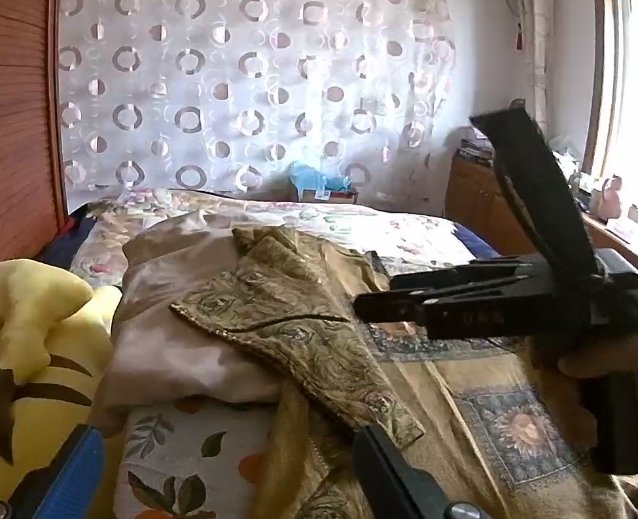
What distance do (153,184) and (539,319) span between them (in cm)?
205.8

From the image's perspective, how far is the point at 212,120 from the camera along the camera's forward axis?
1.926m

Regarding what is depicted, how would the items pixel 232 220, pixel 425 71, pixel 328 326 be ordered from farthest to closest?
pixel 425 71, pixel 232 220, pixel 328 326

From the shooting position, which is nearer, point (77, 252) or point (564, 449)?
point (564, 449)

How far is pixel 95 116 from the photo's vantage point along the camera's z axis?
1.739m

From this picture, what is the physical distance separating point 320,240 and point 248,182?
1.764 m

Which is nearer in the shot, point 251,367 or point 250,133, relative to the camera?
point 251,367

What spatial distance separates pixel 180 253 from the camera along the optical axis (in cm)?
34.7

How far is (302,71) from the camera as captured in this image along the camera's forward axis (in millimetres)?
1949

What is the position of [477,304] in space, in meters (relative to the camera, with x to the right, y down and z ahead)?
(0.088, 0.021, 0.211)

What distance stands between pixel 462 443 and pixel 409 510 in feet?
0.623

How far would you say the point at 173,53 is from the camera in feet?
5.675

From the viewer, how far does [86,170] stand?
182.5cm

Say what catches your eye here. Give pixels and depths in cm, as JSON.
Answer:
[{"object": "gold patterned spread", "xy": [520, 433], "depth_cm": 25.2}, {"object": "bed", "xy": [376, 230], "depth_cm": 140.7}, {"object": "pale pink cloth", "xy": [173, 348], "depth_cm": 23.6}, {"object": "yellow plush toy", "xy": [23, 374], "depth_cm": 29.3}, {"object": "fruit-print pillow", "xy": [173, 518], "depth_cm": 15.4}]

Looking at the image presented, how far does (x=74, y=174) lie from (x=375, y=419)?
2113 millimetres

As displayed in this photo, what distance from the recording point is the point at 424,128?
2224 millimetres

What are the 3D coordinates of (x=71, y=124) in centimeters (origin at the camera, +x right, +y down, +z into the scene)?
(-119.2, -74.8, 171.2)

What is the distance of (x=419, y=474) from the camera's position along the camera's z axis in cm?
8.5
